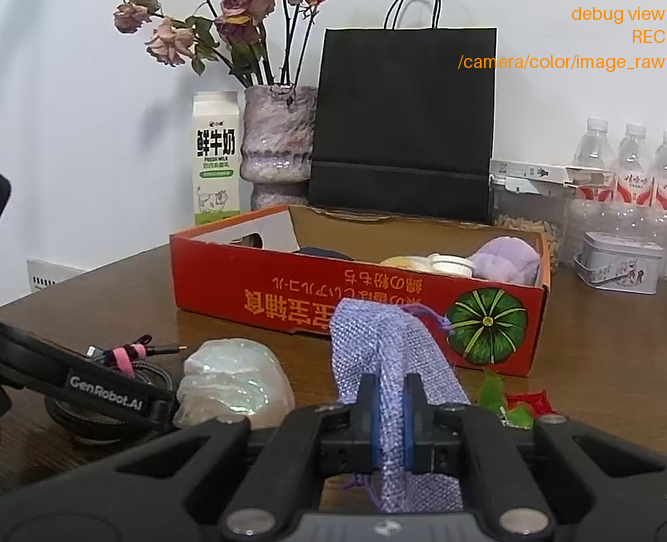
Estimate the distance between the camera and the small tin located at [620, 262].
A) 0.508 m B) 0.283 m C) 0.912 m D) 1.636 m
A
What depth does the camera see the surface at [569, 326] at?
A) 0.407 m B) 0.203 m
A
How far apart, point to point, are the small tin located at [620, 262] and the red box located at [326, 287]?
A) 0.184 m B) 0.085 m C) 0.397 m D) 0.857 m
C
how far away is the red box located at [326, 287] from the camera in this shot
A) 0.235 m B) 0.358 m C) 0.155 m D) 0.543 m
B
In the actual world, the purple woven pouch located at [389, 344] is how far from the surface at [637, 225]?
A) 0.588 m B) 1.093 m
A
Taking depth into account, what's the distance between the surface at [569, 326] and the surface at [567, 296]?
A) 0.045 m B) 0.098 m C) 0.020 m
B
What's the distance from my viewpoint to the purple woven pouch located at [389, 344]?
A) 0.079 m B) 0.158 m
B
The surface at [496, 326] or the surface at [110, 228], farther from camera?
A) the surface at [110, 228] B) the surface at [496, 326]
A
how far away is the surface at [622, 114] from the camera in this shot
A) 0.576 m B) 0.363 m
A
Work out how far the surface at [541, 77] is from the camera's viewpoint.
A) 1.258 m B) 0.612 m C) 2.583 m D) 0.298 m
B
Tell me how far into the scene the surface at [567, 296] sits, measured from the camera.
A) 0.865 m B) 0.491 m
B
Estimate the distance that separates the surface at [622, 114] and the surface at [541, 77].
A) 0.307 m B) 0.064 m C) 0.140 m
C
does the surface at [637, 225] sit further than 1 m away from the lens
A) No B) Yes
A
